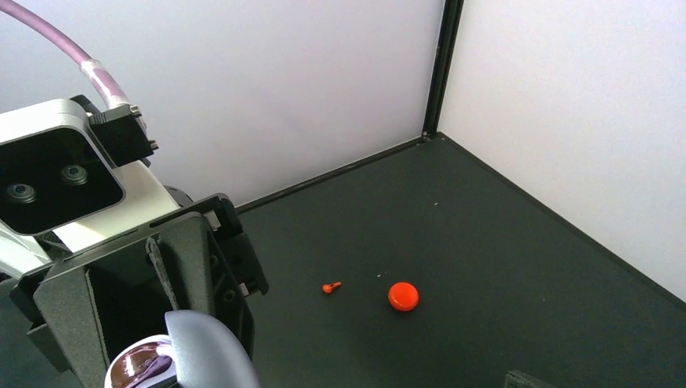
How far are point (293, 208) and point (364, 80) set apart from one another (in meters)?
0.34

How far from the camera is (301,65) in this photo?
27.58 inches

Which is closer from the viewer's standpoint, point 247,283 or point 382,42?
point 247,283

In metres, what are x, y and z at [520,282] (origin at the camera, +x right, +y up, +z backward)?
(0.320, -0.154, -0.614)

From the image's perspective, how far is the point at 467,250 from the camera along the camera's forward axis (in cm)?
66.7

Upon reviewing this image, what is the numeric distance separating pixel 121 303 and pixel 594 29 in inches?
28.93

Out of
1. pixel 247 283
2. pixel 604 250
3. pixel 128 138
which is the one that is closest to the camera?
pixel 128 138

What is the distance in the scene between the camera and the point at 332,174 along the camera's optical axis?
0.84m

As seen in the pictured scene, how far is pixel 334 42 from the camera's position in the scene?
0.71m

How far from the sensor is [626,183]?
1.998ft

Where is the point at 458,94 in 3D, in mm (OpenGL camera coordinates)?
(300, 255, -880)

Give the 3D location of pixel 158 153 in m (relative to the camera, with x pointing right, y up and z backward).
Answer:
(-0.341, 0.078, -0.657)

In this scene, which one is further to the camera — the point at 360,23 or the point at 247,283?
the point at 360,23

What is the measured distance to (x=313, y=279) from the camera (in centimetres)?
62.6

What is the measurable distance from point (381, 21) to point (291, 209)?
44.2 centimetres

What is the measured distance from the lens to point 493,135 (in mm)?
829

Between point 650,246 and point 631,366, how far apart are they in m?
0.23

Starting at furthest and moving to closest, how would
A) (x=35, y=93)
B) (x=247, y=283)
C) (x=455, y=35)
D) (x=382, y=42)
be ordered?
(x=455, y=35) → (x=382, y=42) → (x=35, y=93) → (x=247, y=283)

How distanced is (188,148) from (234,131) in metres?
0.10

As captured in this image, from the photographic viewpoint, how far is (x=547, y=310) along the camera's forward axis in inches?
22.59

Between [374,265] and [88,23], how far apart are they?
582mm

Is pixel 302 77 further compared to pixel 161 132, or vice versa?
pixel 302 77

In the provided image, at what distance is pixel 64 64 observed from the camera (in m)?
0.50
